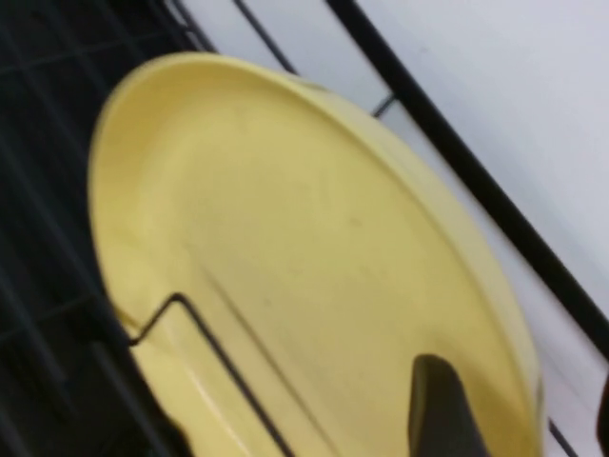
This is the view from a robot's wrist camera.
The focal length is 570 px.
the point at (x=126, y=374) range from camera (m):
0.270
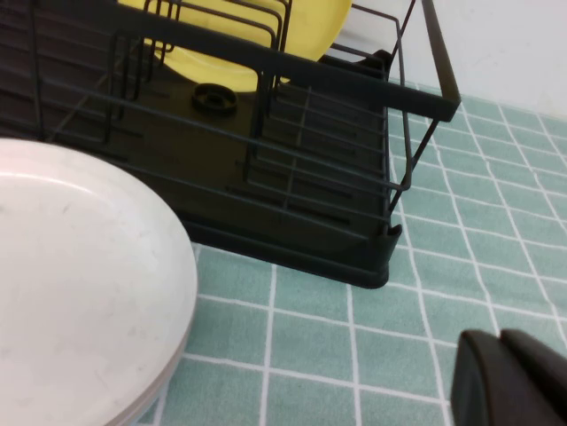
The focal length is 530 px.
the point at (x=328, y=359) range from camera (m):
0.287
